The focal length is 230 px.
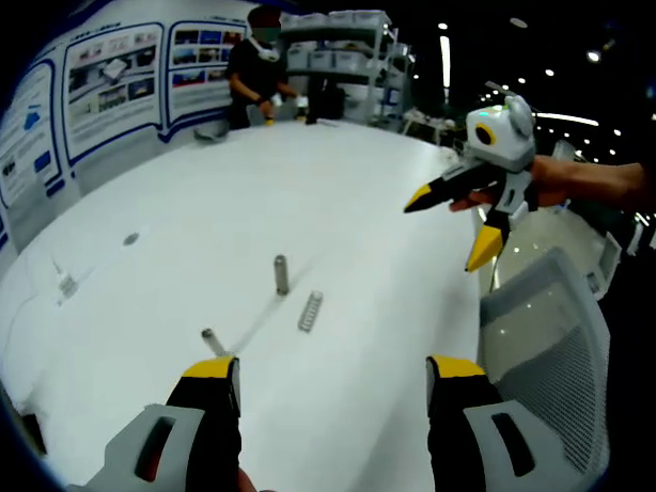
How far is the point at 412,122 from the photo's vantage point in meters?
4.497

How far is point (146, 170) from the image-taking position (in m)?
0.609

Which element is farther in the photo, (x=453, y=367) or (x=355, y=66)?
(x=355, y=66)

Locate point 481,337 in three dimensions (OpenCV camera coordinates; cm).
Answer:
(23.7, 14.0, 27.1)

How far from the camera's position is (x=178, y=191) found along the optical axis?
0.474m

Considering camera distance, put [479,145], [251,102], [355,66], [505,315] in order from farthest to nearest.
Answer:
[355,66] → [251,102] → [505,315] → [479,145]

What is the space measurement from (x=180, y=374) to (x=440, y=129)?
226.97 inches

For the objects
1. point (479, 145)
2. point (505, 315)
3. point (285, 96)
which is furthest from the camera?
point (285, 96)

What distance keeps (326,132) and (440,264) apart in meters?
1.007

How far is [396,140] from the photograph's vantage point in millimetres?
1209

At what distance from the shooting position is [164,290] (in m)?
0.251

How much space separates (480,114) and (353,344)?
28.9 centimetres

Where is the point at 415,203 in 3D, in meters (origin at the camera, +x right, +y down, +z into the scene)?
(0.111, -0.055, 0.273)

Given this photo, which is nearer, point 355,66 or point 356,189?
point 356,189

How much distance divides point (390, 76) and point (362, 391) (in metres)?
3.390

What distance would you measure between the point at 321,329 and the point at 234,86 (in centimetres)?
140.4

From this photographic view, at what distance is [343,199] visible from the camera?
497 mm

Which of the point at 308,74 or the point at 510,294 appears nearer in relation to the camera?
the point at 510,294

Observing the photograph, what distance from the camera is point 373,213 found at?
459 millimetres

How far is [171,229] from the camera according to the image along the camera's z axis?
35.4 cm

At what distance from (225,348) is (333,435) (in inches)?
5.63

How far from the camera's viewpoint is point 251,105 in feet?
3.728

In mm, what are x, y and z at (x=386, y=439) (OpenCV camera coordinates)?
(54, 180, 149)
